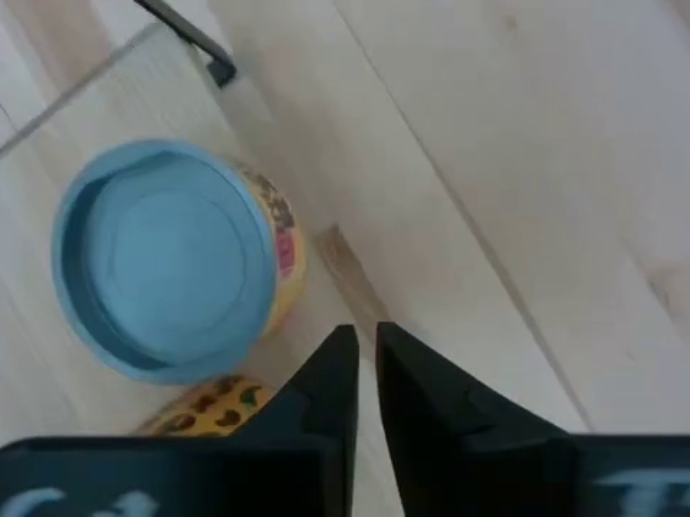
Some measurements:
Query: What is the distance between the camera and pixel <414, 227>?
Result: Around 0.18 m.
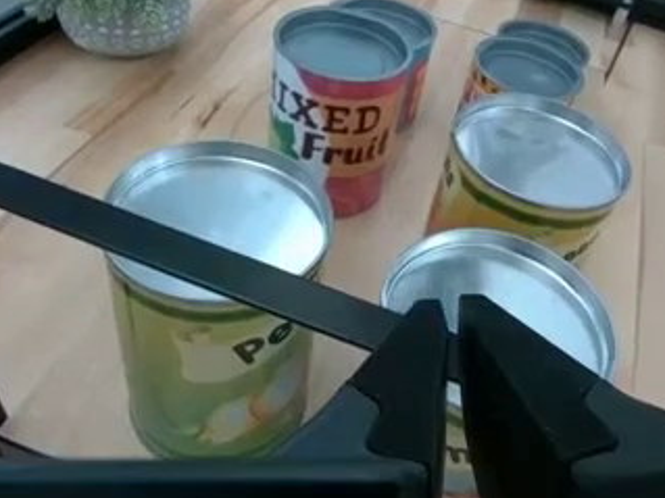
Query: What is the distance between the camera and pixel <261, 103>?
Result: Around 0.49 m.
